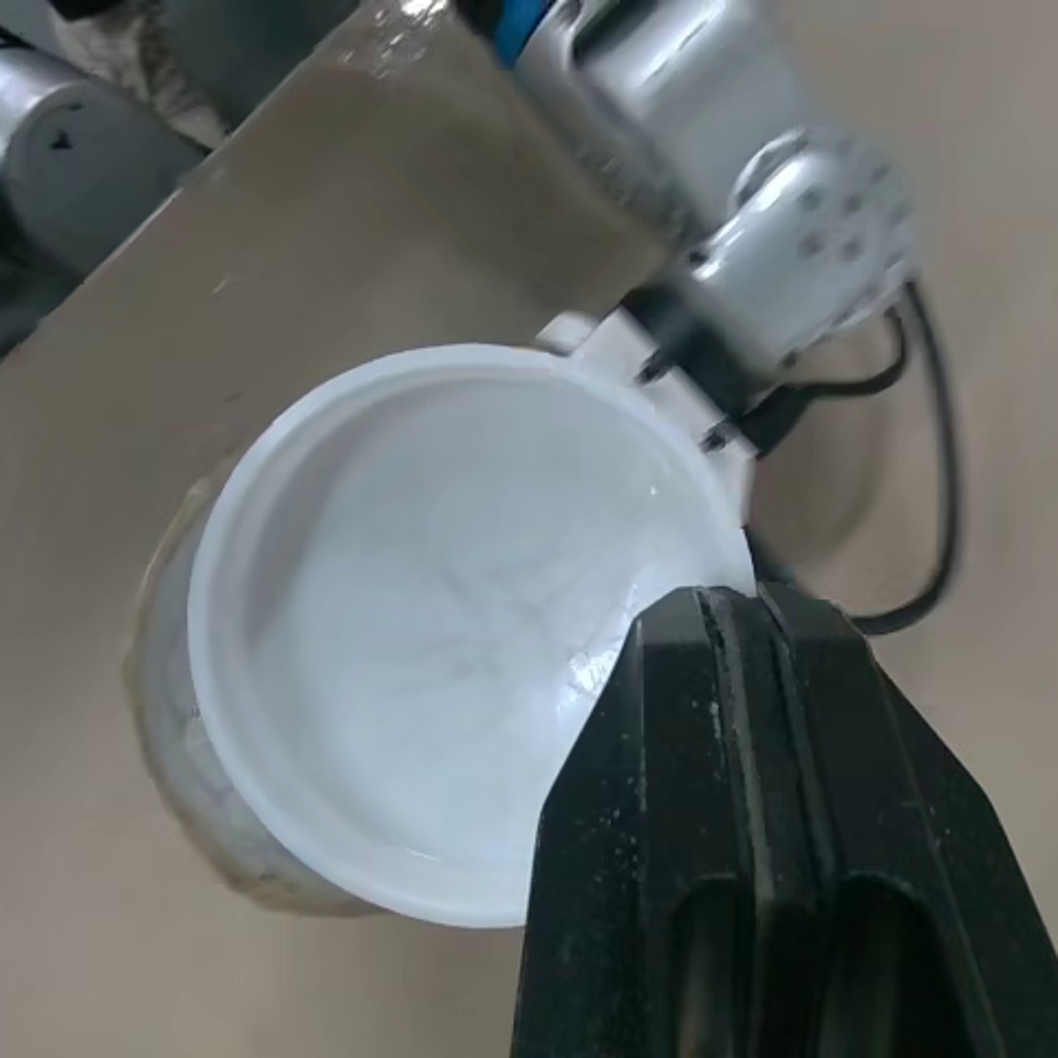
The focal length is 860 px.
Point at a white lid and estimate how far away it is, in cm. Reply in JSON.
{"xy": [437, 549], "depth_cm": 11.0}
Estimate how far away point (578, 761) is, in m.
0.066
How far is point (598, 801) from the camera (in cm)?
6.3
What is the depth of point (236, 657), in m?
0.097
